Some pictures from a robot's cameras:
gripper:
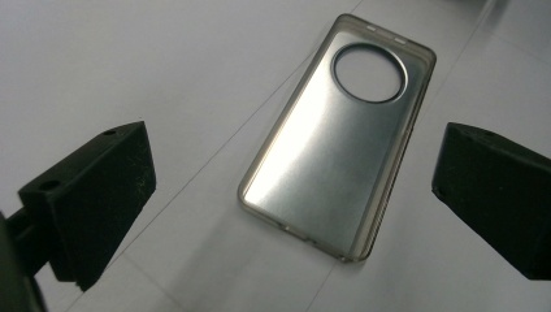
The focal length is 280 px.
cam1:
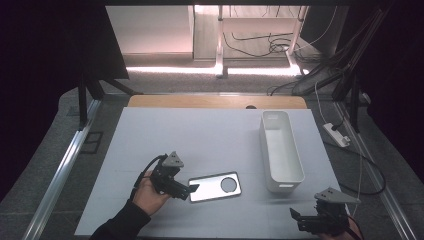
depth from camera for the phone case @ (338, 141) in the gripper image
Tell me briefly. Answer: 184 mm, roughly.
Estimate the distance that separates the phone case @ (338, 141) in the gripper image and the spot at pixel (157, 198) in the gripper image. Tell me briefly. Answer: About 115 mm.
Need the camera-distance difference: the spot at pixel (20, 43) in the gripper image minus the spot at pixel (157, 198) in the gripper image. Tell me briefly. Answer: Something like 33 mm.
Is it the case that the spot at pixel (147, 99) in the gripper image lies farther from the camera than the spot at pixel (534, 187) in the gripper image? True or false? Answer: true
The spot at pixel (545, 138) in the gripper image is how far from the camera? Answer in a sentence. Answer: That's 201 mm.
